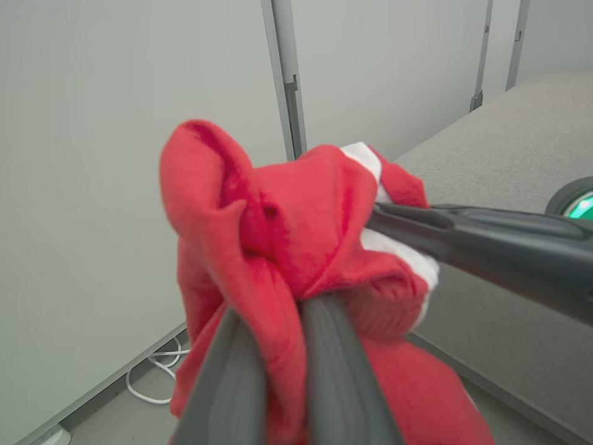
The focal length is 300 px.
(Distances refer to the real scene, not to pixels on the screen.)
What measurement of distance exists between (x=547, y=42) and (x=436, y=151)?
1075mm

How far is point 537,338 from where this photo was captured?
0.358 meters

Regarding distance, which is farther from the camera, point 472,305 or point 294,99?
point 294,99

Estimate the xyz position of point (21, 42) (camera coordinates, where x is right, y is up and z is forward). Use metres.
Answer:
(-0.352, 0.230, 0.356)

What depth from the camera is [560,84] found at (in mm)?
771

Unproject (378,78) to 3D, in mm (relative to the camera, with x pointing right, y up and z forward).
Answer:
(241, 424, 873)

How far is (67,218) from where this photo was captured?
46.0cm

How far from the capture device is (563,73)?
2.899 ft

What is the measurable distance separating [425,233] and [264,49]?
624 mm

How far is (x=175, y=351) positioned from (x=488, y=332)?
2.100 ft

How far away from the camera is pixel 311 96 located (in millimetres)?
724

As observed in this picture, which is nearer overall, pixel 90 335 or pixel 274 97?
pixel 90 335

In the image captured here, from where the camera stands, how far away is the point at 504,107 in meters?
0.704

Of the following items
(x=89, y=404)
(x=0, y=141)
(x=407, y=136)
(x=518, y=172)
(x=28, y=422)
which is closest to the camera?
(x=0, y=141)

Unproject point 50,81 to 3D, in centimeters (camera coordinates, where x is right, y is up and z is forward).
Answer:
(-33.7, 19.3, 39.1)

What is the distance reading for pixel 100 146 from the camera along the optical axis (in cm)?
46.0

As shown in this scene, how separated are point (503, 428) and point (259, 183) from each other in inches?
24.94

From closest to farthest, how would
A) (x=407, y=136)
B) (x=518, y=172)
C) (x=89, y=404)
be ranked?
(x=518, y=172) → (x=89, y=404) → (x=407, y=136)

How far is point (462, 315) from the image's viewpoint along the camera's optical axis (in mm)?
429

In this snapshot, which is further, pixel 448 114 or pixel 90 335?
pixel 448 114

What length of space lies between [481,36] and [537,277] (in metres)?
1.579

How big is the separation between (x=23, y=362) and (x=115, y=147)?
389mm

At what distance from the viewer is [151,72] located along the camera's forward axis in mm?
473
